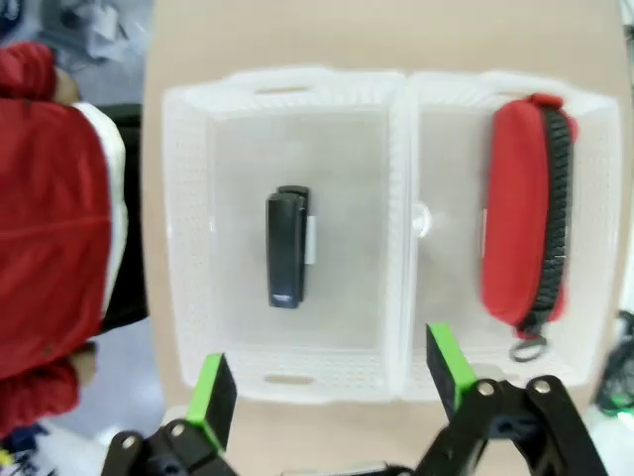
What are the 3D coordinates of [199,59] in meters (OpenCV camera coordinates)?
(-0.131, -0.203, 0.348)

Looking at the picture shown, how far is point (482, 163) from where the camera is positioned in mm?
333

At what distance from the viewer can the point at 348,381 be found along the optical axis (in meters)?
0.338

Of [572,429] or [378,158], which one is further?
[378,158]

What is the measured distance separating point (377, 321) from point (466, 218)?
5.60 inches

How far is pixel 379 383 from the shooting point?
32.9 cm

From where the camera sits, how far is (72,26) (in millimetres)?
1189

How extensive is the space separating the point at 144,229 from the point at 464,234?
35.7cm

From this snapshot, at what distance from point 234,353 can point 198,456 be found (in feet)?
1.035

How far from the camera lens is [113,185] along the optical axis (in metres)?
0.421

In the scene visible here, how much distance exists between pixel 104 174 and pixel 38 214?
0.118 meters

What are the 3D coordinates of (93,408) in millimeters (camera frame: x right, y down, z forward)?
(-1228, 902, 1554)

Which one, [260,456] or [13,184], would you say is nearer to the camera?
[13,184]

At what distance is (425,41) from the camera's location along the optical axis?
1.044 feet

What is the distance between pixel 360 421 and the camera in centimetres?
40.3

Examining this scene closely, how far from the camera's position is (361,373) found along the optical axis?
1.141 feet

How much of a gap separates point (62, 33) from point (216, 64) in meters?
1.331

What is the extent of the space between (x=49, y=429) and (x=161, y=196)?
2.464 metres

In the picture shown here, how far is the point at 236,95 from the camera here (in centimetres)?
30.2

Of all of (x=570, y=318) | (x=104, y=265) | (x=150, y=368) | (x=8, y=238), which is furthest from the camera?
(x=150, y=368)

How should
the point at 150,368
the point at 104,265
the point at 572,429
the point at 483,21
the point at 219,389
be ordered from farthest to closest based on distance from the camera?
the point at 150,368 → the point at 104,265 → the point at 483,21 → the point at 219,389 → the point at 572,429

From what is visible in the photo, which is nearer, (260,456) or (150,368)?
(260,456)

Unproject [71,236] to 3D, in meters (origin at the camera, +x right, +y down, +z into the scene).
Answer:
(-0.288, -0.008, 0.353)
